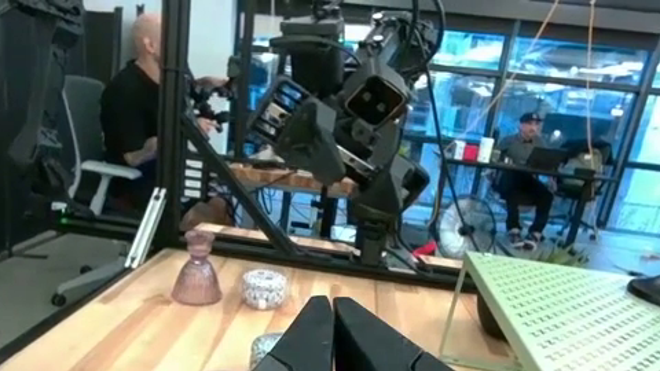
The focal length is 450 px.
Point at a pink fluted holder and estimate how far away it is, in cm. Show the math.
Pixel: (197, 286)
Endpoints: (194, 305), (211, 234)
Apparent size = sqrt((211 - 194)^2 + (305 - 234)^2) = 73 px
Physical size: about 9.8 cm
Distance = focal length * physical size / apparent size = 450 * 9.8 / 73 = 60.4 cm
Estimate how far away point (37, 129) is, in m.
0.740
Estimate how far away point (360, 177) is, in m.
0.435
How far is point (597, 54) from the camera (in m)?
3.775
